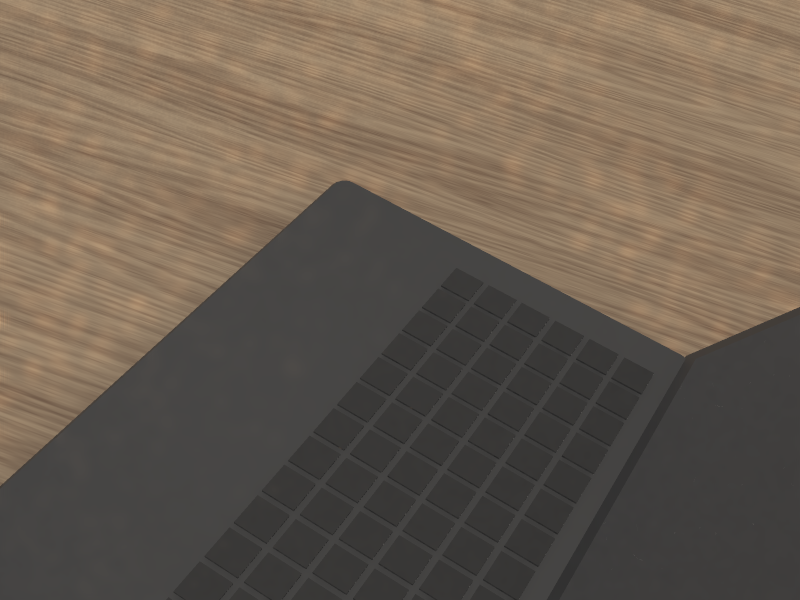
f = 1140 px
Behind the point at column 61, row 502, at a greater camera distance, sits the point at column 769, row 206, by 22.5 centimetres.
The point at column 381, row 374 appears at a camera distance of 52.0 centimetres.
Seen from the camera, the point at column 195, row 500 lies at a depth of 45.9 centimetres.
